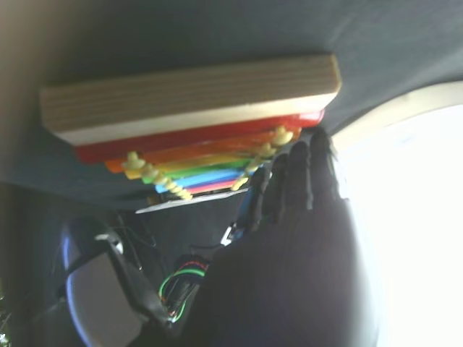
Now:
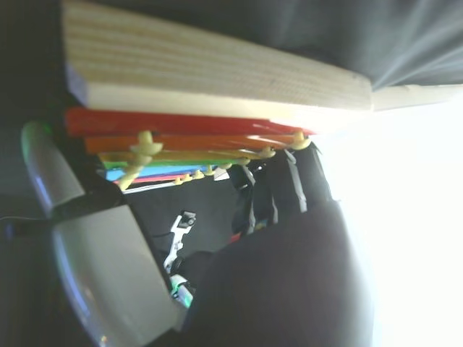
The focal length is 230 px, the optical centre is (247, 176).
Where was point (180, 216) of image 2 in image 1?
[229, 228]
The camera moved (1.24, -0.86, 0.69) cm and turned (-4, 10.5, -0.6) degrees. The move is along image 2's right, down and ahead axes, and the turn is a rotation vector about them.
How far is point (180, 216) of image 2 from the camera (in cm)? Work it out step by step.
In image 1: (229, 228)
Lens distortion: small
With the camera's turn undone = (229, 228) rotated by (4, -10.5, 0.6) degrees = (186, 212)
Shift in x = 186 - 180 = 6 px, too small to triangulate
Depth by eye ~ 55.7 cm
